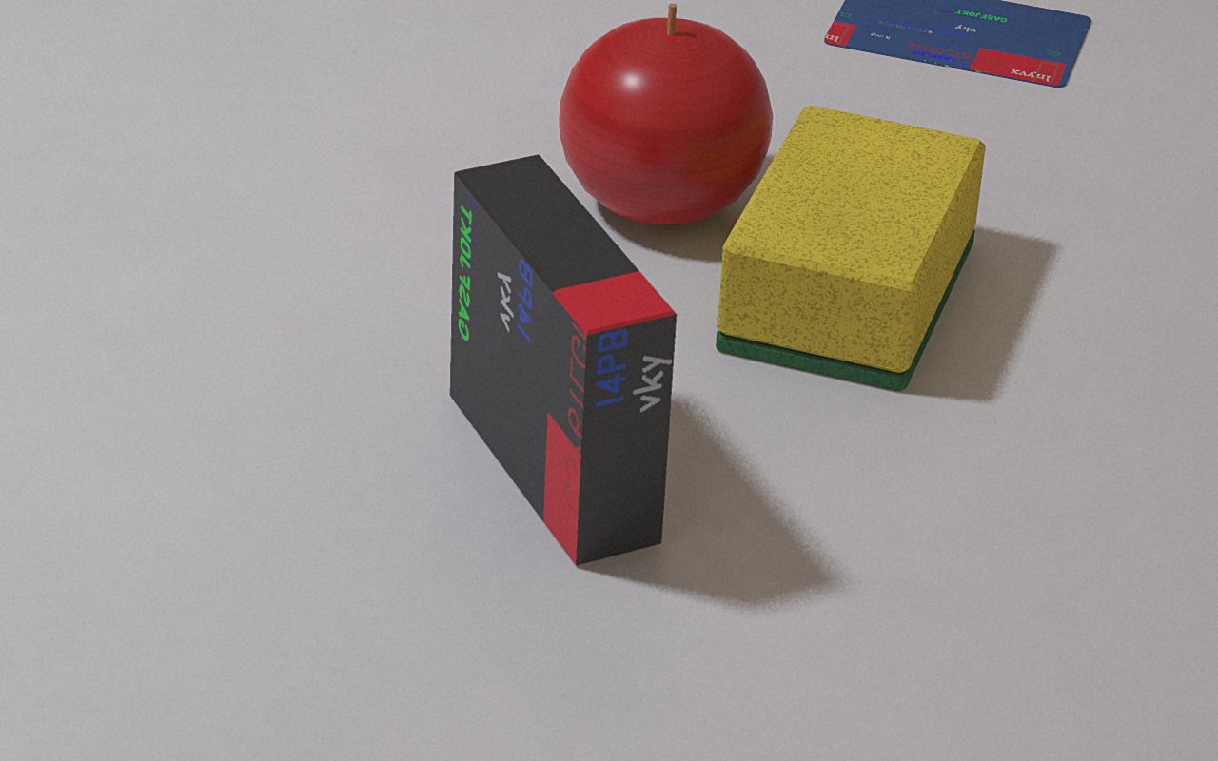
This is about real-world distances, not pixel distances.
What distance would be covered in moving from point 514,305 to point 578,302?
0.037m

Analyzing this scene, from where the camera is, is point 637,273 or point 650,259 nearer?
point 637,273

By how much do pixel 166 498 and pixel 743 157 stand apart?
220 millimetres

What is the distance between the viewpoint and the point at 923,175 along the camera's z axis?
1010 millimetres

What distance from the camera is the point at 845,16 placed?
1.171 meters

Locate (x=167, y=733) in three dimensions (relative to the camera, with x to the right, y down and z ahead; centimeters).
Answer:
(-11.2, 9.0, 84.2)

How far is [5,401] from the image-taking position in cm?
95.8

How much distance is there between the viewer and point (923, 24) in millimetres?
1168

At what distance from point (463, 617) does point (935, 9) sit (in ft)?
1.262

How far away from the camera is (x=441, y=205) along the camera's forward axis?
105.7 centimetres

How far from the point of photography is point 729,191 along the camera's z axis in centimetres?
103.1

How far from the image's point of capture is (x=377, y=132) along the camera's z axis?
109.2 centimetres

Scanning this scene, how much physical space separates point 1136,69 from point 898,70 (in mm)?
84

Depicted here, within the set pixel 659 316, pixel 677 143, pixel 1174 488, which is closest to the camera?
pixel 659 316

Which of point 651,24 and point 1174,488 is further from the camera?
point 651,24

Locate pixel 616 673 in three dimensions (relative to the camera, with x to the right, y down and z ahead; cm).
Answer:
(0.2, 7.7, 87.0)

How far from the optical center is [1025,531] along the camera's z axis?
0.928 m

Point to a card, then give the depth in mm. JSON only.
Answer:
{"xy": [966, 36], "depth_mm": 1162}
